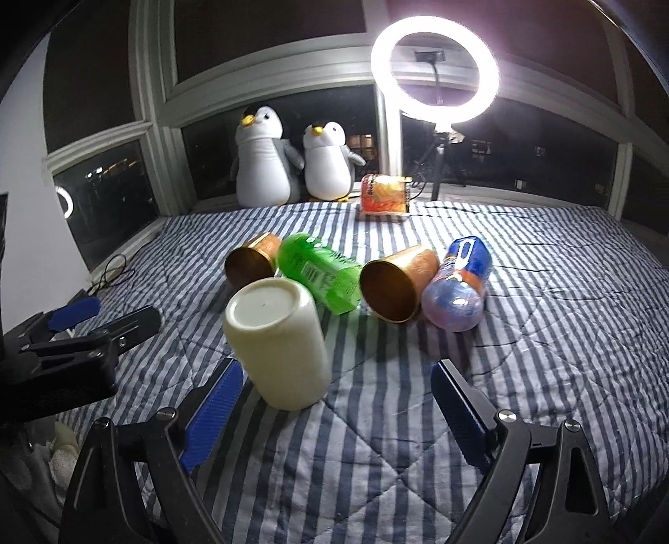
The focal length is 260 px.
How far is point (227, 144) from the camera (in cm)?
68.5
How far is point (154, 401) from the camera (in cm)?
21.8
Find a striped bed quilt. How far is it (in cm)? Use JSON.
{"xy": [543, 334], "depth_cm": 23.2}
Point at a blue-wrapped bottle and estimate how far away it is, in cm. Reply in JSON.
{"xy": [458, 288], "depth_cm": 23.5}
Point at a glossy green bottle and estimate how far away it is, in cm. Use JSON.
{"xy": [322, 274], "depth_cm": 28.2}
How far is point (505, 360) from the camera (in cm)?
22.1
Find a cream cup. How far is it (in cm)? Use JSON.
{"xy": [277, 341], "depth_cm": 16.6}
